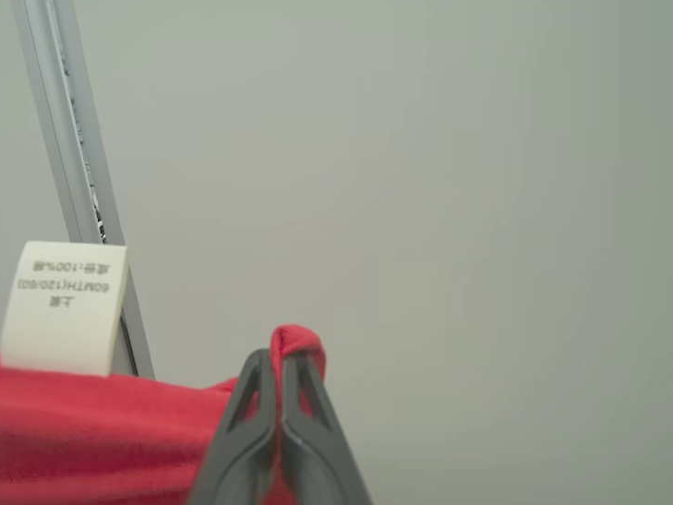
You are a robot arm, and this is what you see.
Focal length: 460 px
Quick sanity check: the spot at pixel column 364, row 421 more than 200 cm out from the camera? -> no
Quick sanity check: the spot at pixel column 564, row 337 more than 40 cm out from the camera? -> yes
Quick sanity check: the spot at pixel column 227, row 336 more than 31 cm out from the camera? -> yes
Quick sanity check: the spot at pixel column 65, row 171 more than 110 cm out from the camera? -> no
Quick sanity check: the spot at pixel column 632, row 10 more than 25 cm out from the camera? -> yes
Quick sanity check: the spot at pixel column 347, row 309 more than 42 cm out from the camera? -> yes
